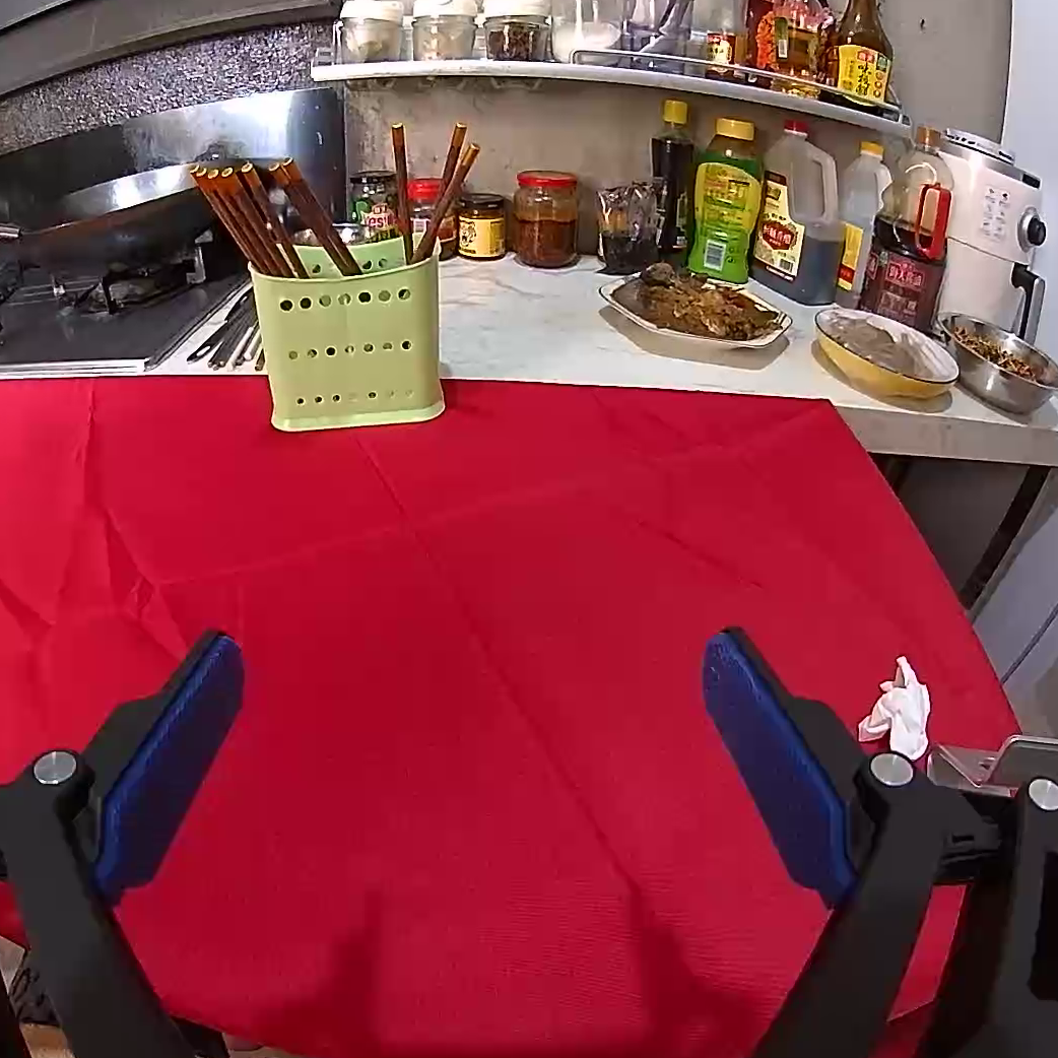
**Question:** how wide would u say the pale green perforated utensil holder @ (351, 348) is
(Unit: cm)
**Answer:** About 13.5cm.

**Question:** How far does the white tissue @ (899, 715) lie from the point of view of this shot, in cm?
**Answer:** About 24.7cm from the camera.

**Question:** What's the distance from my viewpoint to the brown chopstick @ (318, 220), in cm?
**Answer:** Looks like 38.8cm.

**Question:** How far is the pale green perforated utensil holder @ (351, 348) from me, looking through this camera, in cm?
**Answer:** The camera is 46.9cm from the pale green perforated utensil holder @ (351, 348).

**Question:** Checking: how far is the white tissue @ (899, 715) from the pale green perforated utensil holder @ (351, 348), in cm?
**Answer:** 43.9cm

